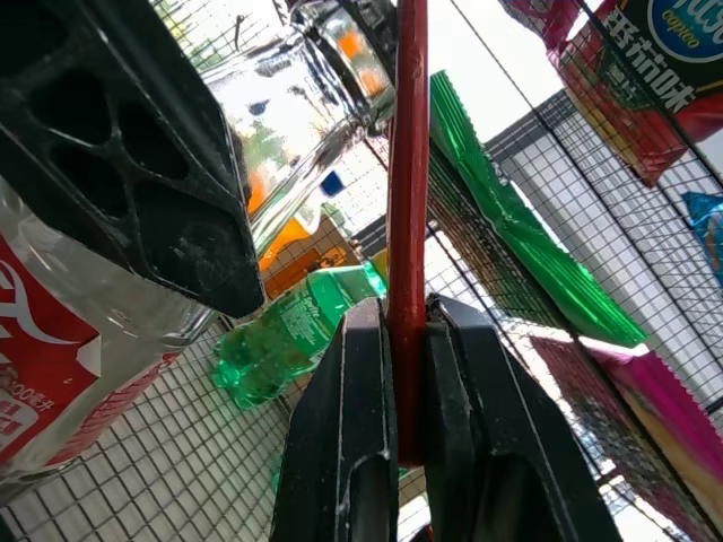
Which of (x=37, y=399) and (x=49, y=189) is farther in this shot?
(x=37, y=399)

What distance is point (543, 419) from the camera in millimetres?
63

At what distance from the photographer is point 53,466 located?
0.136 m

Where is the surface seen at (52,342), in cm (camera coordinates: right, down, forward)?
(-6.6, 1.6, 9.6)

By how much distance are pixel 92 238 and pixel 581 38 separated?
1.086ft

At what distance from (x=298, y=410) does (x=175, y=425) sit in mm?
223

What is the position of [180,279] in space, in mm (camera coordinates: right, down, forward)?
(-28, 2, 70)

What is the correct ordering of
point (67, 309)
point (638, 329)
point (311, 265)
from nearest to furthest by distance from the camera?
point (67, 309)
point (638, 329)
point (311, 265)

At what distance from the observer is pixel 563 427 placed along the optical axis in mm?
62

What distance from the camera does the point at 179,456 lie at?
24.2cm

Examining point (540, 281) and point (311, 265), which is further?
point (311, 265)

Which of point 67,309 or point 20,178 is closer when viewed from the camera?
point 20,178

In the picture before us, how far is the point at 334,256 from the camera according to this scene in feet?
1.514

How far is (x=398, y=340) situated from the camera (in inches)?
3.08

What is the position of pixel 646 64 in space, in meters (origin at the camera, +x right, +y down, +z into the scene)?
(0.169, -0.119, 0.256)

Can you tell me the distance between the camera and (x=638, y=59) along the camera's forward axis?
0.257 m

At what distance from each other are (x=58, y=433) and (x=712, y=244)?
1.324ft

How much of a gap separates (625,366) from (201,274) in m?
0.188

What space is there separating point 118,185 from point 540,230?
0.577 feet

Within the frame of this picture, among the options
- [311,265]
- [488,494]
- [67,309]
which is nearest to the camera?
[488,494]

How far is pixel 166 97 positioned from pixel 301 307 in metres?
0.262

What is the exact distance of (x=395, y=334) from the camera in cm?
7.9

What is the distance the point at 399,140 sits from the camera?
8.1cm
